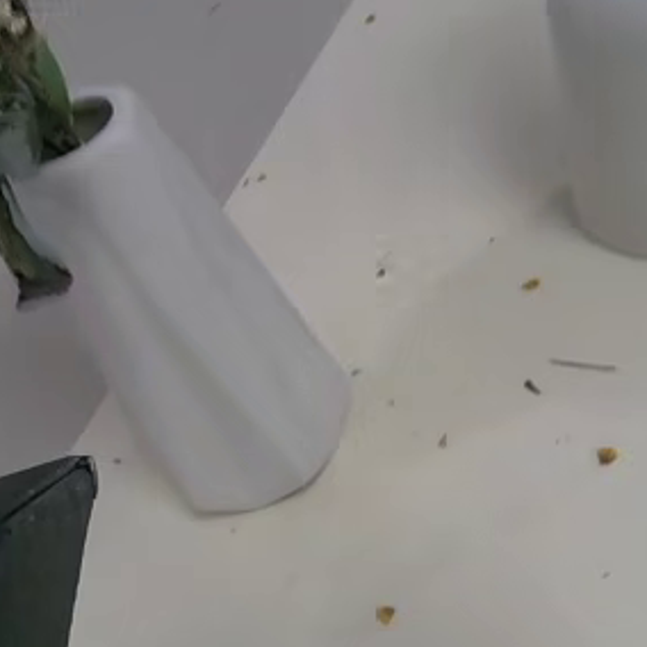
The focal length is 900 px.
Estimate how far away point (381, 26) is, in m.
0.519
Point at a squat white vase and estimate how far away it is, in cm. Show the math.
Pixel: (215, 365)
Opposite edges: (96, 362), (249, 247)
Apparent span = sqrt((249 - 96)^2 + (362 - 247)^2) = 191 px
Actual span ≈ 6.1 cm
Distance = focal length * actual span / apparent span = 900 * 6.1 / 191 = 28.7 cm
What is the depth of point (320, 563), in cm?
30.8
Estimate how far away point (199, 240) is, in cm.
26.9
